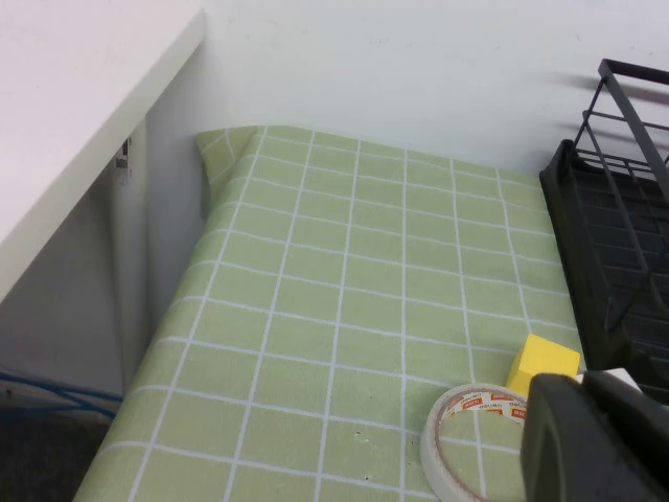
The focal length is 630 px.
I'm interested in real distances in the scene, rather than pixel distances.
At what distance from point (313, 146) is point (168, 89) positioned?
0.19m

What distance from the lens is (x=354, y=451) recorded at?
1.267 ft

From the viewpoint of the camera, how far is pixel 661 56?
62.3 cm

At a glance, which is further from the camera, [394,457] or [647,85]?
[647,85]

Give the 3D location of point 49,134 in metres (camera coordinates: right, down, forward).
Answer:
(-0.214, -0.095, 0.486)

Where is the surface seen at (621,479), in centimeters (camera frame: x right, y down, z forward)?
(3.5, 2.7, 7.7)

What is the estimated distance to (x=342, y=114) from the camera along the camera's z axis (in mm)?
703

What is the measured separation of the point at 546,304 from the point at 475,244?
0.09 meters

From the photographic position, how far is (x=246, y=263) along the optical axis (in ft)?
1.65

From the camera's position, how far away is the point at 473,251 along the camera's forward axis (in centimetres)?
56.2

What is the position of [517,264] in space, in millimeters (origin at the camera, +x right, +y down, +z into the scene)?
(165, 5, 558)

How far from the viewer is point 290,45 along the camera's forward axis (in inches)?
26.32

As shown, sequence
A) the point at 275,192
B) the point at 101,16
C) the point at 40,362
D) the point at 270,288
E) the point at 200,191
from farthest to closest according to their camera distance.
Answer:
the point at 40,362 > the point at 200,191 > the point at 101,16 > the point at 275,192 > the point at 270,288

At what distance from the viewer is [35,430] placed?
43.58 inches

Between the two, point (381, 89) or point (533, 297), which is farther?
point (381, 89)

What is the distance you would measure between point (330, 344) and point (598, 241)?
0.29 metres

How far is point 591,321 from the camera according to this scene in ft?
1.61

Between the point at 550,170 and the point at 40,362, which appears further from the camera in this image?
the point at 40,362

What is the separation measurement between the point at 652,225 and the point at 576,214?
0.313 feet

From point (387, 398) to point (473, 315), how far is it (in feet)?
0.39

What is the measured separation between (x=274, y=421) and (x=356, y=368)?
0.241 ft

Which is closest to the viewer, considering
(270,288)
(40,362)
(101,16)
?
(270,288)

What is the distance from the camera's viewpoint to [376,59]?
0.66 metres
